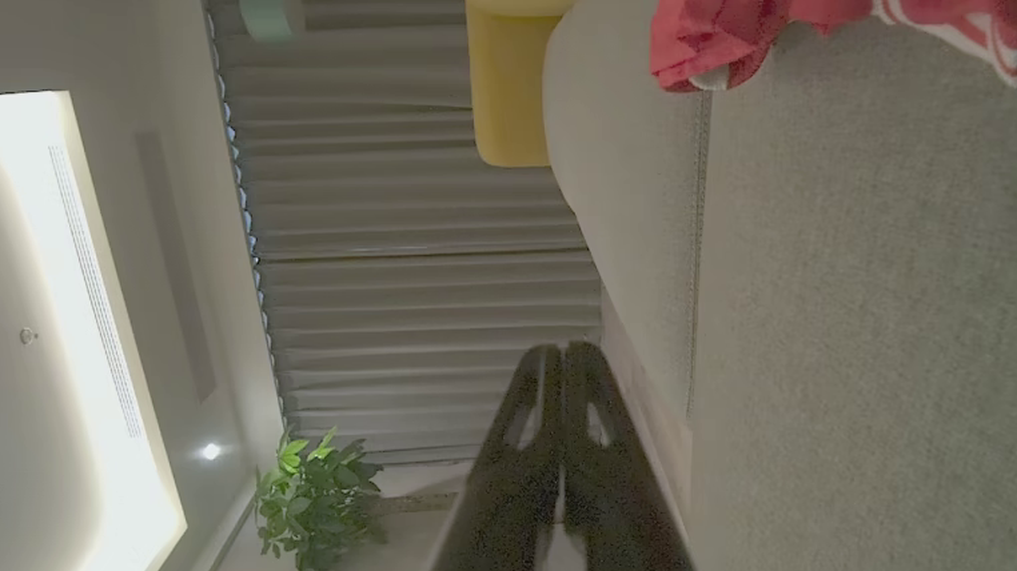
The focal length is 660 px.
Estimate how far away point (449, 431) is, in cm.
426.4
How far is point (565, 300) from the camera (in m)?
4.019
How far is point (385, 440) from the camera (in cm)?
424.0
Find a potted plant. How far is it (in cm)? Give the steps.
Location: (315, 500)
Edges: (261, 550), (368, 463)
Size in the image = √((368 - 261)² + (550 - 463)²) = 138 px
True size ≈ 69.4 cm
Distance = focal length · true size / size in the image = 660 · 69.4 / 138 = 331.9 cm
